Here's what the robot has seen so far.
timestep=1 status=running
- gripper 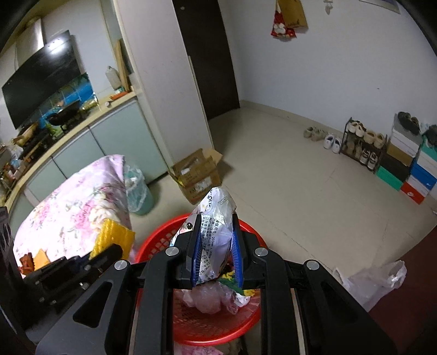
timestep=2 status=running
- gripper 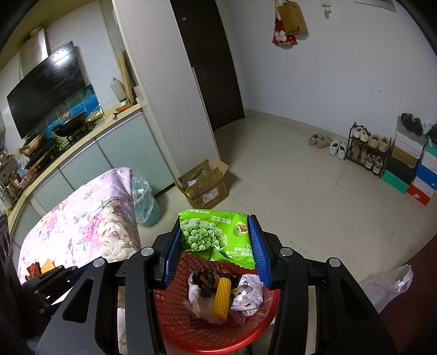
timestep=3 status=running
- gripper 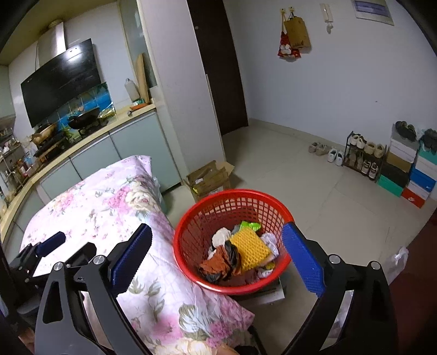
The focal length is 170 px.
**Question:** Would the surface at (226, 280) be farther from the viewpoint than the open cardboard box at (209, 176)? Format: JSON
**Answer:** {"value": false}

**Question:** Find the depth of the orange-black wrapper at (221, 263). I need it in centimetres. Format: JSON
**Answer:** {"value_cm": 25.9}

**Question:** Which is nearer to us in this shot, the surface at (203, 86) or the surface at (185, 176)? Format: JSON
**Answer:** {"value": "surface at (203, 86)"}

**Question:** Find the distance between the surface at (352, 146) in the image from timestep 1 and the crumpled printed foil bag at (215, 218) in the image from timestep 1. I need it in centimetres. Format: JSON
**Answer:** {"value_cm": 151.8}

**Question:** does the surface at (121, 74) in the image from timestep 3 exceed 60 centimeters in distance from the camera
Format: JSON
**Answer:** {"value": true}

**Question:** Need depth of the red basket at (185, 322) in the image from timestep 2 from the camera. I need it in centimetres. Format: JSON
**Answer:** {"value_cm": 22.0}

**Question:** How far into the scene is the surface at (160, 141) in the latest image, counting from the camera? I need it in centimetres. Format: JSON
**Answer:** {"value_cm": 123.7}

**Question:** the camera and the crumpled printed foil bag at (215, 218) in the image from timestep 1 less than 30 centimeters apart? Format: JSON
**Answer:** {"value": true}

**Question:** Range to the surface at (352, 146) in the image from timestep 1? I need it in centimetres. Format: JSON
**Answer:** {"value_cm": 106.1}

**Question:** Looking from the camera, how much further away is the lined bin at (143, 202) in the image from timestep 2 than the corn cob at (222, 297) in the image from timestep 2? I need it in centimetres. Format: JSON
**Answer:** {"value_cm": 80.4}

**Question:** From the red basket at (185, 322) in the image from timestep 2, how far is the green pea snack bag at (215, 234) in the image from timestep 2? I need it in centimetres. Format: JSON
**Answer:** {"value_cm": 25.9}

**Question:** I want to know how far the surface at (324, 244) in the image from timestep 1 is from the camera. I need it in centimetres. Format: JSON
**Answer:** {"value_cm": 74.7}

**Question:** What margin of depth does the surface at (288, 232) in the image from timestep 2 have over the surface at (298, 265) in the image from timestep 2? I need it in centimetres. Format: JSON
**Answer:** {"value_cm": 82.2}

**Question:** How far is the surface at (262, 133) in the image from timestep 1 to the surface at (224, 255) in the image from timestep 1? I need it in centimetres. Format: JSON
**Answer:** {"value_cm": 165.9}

